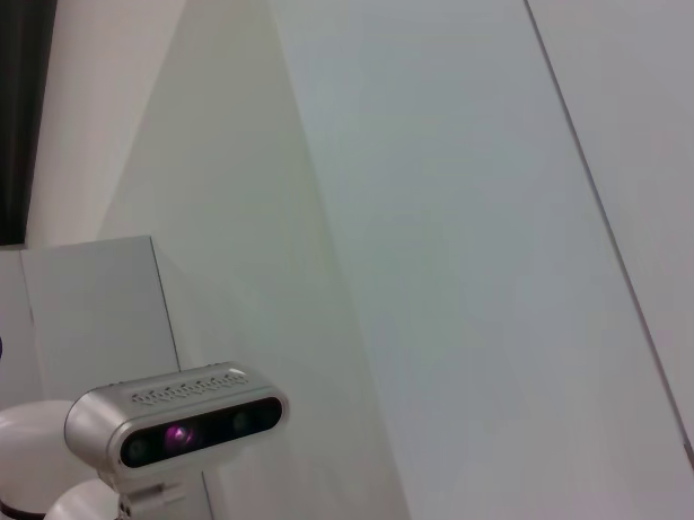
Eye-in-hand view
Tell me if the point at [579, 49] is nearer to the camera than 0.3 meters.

No

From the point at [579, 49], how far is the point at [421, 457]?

0.490 meters

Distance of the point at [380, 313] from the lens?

0.832 meters

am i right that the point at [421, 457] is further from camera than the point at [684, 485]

Yes

